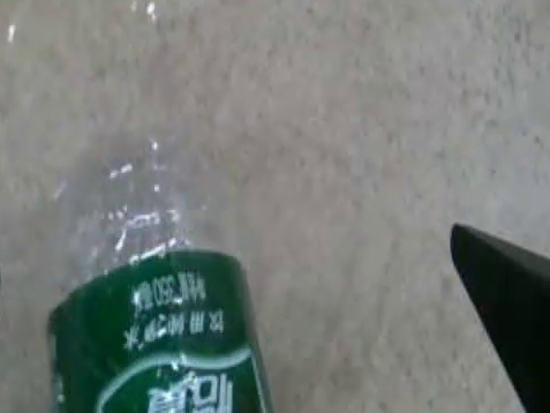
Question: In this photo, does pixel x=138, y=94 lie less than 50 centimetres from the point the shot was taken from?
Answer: yep

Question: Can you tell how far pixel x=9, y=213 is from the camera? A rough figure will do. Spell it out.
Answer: nineteen centimetres

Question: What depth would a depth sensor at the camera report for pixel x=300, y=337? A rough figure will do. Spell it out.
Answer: twenty centimetres

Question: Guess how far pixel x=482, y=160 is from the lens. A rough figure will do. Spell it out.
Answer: twenty-five centimetres

